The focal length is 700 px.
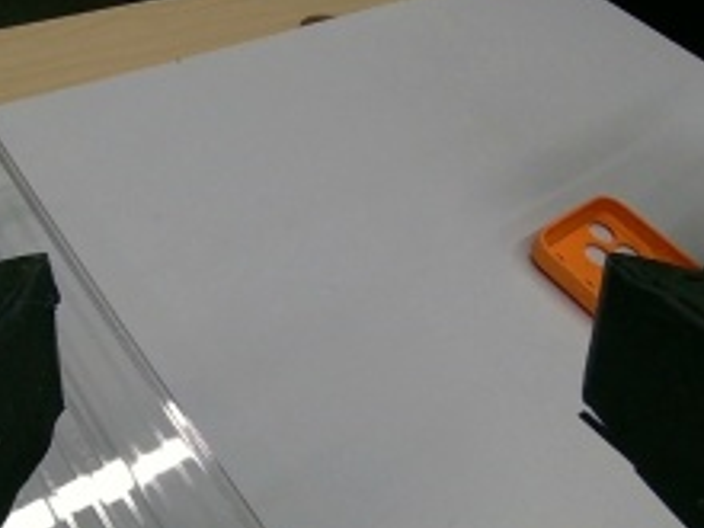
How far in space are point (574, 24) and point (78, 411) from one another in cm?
49.6

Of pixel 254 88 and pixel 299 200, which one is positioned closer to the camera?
pixel 299 200

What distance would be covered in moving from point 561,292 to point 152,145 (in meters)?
0.226

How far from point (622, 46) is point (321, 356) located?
1.346 feet

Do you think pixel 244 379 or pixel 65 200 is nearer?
pixel 244 379

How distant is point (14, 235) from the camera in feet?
0.984

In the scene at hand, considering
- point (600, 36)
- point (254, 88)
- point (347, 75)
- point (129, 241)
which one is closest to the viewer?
point (129, 241)

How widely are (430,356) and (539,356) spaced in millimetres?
55

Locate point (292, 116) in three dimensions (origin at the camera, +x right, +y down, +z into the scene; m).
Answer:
(-0.036, -0.086, 0.409)

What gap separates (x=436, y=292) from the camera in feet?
1.125

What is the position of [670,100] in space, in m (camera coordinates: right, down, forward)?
(0.229, -0.118, 0.533)

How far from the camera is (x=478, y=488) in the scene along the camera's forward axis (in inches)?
10.92

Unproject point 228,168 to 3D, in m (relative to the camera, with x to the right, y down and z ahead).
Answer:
(-0.066, -0.051, 0.366)

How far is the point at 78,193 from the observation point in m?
0.326

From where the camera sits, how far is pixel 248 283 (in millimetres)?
316

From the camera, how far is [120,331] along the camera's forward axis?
196mm

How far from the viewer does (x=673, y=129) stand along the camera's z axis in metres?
0.507

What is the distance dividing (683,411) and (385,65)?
16.22 inches

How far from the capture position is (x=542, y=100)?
1.606 ft

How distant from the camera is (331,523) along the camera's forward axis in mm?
251

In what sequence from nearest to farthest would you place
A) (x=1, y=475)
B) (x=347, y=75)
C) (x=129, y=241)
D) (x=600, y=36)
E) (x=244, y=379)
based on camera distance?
(x=1, y=475) < (x=244, y=379) < (x=129, y=241) < (x=347, y=75) < (x=600, y=36)

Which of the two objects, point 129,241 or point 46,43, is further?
point 46,43

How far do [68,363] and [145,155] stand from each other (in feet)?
0.437
